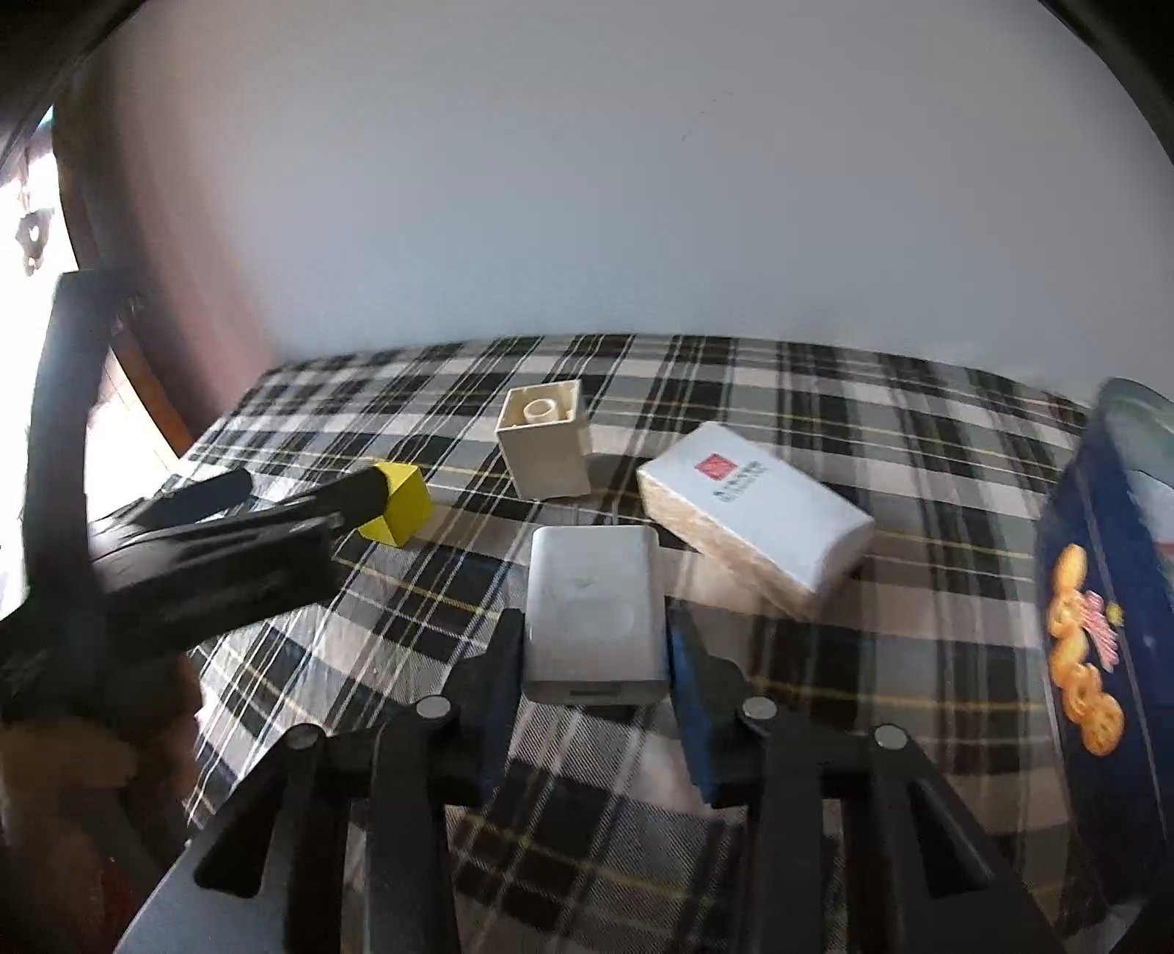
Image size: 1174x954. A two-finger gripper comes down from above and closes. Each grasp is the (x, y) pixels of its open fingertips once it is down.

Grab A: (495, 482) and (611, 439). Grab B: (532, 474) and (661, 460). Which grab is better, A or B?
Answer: A

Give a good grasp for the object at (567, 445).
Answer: [[497, 466], [619, 454]]

